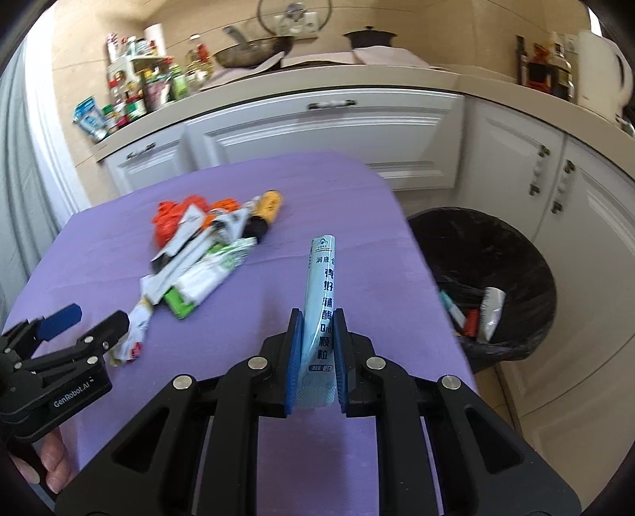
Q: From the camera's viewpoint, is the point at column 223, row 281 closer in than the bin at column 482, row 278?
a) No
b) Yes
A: b
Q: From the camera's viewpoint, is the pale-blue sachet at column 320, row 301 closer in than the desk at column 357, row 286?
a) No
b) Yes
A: b
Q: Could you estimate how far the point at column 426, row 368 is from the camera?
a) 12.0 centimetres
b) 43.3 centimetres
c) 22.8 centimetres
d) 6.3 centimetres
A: a
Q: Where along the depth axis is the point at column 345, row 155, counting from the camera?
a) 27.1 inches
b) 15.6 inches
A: b
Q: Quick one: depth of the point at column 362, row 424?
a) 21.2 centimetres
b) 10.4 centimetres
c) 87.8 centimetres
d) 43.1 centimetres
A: b
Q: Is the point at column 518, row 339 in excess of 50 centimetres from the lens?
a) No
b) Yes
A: a
